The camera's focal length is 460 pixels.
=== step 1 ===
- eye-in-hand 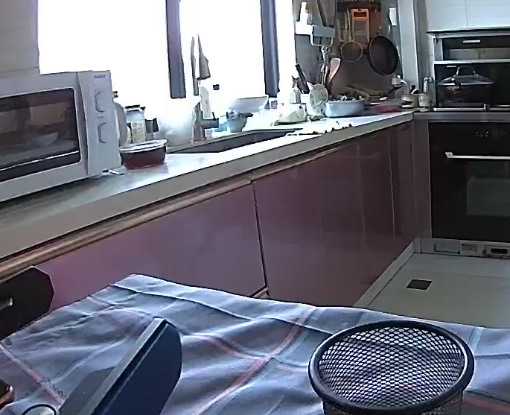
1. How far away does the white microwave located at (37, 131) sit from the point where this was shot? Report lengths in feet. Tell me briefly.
Depth: 3.0 ft.
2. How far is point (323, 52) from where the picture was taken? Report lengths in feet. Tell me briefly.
Somewhere near 8.0 ft.
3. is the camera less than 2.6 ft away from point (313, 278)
nope
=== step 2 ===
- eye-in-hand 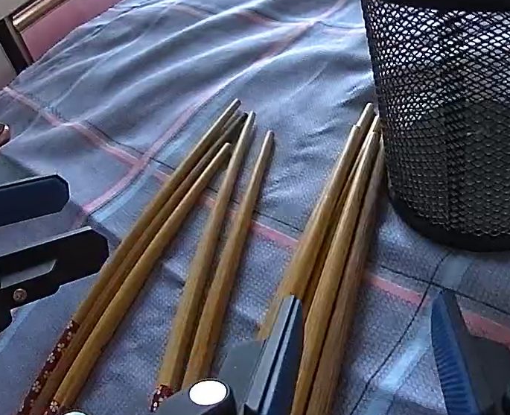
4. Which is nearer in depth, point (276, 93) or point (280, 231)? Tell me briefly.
That would be point (280, 231).
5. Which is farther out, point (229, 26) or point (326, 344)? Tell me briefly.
Point (229, 26) is further.
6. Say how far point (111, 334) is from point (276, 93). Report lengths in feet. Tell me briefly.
Roughly 0.5 ft.
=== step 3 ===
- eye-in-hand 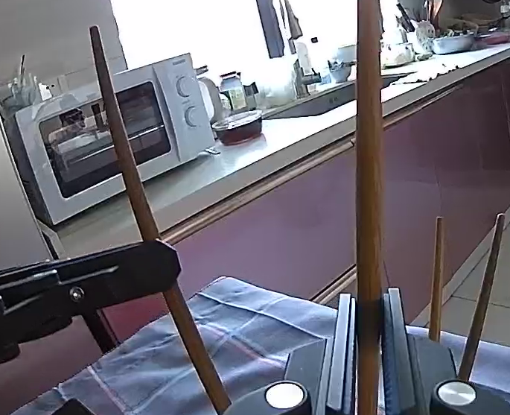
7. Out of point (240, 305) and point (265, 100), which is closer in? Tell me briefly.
Point (240, 305) is nearer.
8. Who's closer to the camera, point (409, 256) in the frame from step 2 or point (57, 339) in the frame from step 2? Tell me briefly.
Point (409, 256) in the frame from step 2 is the nearer one.
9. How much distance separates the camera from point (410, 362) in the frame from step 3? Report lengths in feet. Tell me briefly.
Somewhere near 0.3 ft.
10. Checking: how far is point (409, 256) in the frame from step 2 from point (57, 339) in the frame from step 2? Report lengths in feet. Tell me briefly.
roughly 0.5 ft
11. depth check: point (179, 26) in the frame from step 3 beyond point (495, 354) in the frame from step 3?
yep
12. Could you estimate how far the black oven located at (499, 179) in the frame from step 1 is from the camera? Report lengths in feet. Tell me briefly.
About 6.7 ft from the camera.
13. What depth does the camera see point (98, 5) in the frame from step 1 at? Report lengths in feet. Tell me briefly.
The camera is 4.9 ft from point (98, 5) in the frame from step 1.
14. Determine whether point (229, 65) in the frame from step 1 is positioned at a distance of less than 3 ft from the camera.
nope
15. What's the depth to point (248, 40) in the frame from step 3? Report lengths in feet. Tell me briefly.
Depth: 5.6 ft.
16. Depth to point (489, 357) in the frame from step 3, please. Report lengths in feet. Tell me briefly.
It's roughly 1.1 ft from the lens.
